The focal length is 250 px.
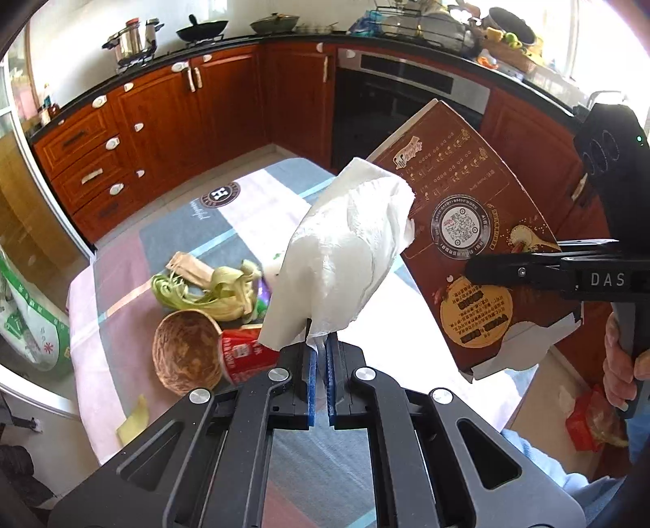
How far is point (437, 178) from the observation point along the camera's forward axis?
14.7cm

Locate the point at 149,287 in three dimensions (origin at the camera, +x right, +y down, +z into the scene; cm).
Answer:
(-25.5, 3.5, 31.7)

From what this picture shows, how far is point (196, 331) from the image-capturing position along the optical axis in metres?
0.265

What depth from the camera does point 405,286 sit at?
32.7 cm

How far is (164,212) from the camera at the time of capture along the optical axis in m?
1.105

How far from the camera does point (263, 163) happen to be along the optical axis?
4.557 ft

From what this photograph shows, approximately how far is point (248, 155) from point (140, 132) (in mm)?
672

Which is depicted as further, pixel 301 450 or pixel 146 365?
pixel 146 365

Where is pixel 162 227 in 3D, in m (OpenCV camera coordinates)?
(-0.286, -0.068, 0.395)

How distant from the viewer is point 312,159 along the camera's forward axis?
1246 mm

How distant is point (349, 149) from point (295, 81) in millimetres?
439

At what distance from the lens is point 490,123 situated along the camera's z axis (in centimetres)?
49.8

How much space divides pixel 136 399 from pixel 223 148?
1.319 m

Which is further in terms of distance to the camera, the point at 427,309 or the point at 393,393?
the point at 427,309

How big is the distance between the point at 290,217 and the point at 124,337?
324 mm

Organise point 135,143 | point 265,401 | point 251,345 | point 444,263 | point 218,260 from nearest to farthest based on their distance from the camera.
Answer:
point 265,401, point 444,263, point 251,345, point 218,260, point 135,143

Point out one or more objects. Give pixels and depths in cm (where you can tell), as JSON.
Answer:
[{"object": "green-printed sack", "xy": [24, 317]}, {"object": "oven", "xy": [406, 105], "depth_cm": 67.7}, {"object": "crumpled white paper towel", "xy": [345, 251]}]

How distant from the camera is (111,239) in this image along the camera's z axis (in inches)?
38.50
